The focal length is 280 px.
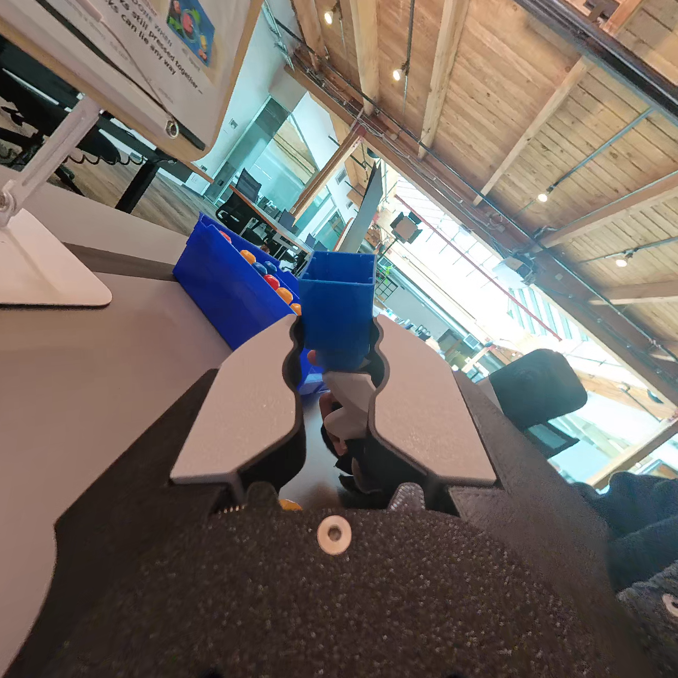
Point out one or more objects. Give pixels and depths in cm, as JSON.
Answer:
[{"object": "white stand", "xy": [44, 271], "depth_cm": 24.7}, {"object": "blue one-stud block", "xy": [335, 308], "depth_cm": 12.0}]

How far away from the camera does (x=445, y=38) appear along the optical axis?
2769 mm

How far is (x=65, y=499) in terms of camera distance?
143mm

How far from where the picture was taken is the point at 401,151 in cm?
486.4

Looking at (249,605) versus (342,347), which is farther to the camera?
(342,347)

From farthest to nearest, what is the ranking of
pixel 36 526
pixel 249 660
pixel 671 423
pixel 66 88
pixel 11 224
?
pixel 671 423 → pixel 66 88 → pixel 11 224 → pixel 36 526 → pixel 249 660

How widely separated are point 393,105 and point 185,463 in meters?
6.051

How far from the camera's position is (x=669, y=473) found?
4.619m

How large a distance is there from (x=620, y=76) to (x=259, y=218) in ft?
10.107

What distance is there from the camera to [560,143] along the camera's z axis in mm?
3046

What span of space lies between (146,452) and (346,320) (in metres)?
0.083

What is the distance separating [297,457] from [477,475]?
0.143 feet

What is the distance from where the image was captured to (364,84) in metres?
4.331

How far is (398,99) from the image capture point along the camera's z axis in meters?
4.441

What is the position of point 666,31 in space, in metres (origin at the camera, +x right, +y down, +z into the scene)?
(2.127, -1.994, 1.846)

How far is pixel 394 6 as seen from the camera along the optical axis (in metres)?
3.243

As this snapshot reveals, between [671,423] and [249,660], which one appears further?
[671,423]

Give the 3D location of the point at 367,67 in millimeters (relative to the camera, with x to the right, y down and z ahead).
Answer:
(409, -3897, 4090)
